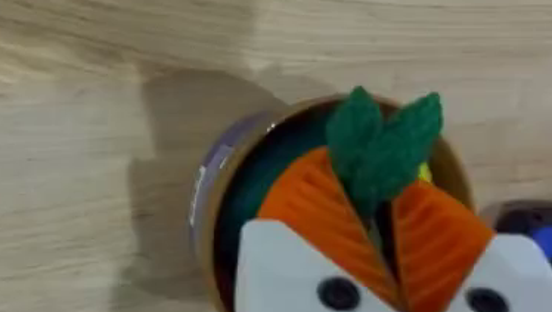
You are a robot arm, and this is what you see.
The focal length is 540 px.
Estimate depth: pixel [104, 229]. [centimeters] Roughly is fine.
Depth: 30cm.
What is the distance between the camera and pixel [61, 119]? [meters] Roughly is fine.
About 0.29m.
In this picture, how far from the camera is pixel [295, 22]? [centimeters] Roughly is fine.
The depth is 34cm.
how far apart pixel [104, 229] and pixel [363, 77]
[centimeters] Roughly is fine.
About 19cm.
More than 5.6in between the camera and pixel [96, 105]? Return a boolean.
True
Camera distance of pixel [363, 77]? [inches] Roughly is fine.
14in, roughly.
